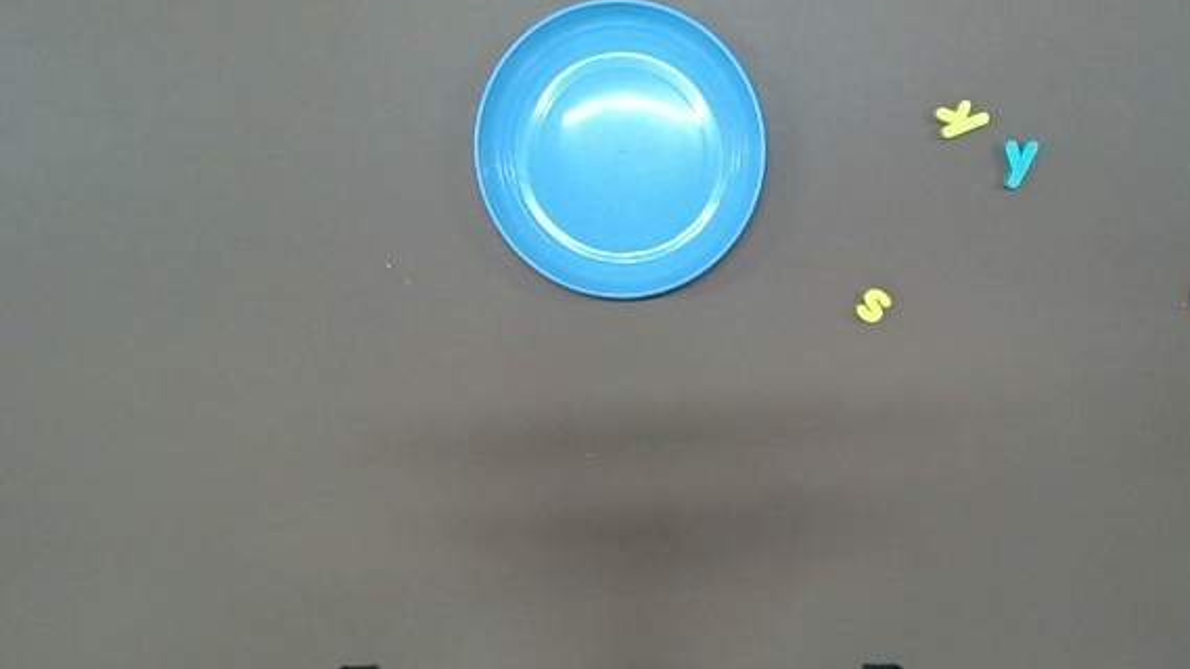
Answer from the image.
Operator: How wide is the blue plate @ <620, 139>, so I know how far to open the claw? Use inches. Just the number.
Robot: 7.7
Operator: Please tell me the depth of the blue plate @ <620, 139> as seen from the camera. Use inches. Just the number.
Robot: 22.2
